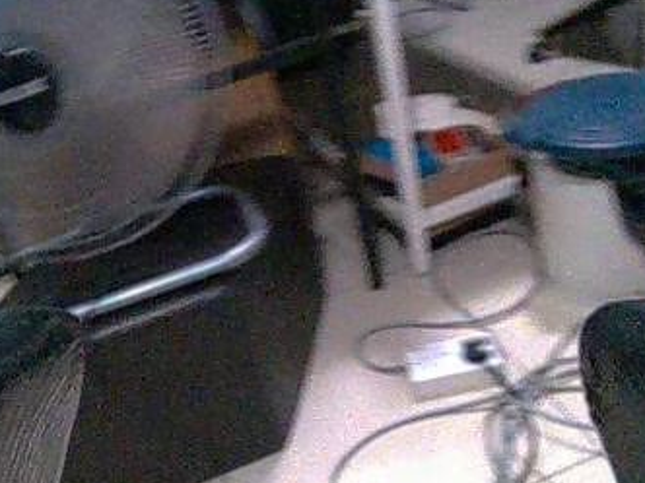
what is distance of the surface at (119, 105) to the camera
About 864 millimeters.
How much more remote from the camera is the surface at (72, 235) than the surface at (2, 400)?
About 868 millimeters.
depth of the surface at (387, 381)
Depth: 1161 millimeters.
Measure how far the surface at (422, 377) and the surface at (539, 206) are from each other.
Roughly 312 millimeters in a straight line.
